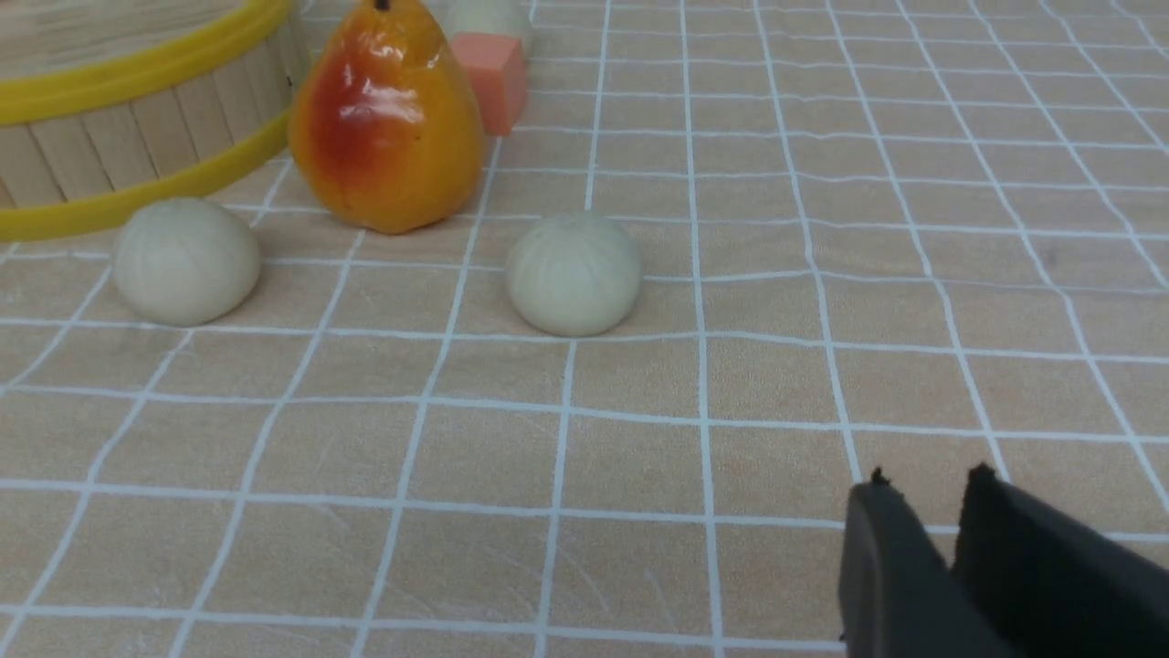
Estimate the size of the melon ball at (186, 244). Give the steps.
Actual span ≈ 4.8 cm
Opposite edges: (186, 197), (186, 326)
Span in pixels = 326 - 197 = 129 px
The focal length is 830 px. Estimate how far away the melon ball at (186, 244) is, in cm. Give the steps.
Distance = focal length · actual span / span in pixels = 830 · 4.8 / 129 = 30.9 cm
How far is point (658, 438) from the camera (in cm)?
27.7
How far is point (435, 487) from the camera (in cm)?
26.1
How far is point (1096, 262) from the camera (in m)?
0.347
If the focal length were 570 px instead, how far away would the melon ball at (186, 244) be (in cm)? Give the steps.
Distance = focal length · actual span / span in pixels = 570 · 4.8 / 129 = 21.2 cm
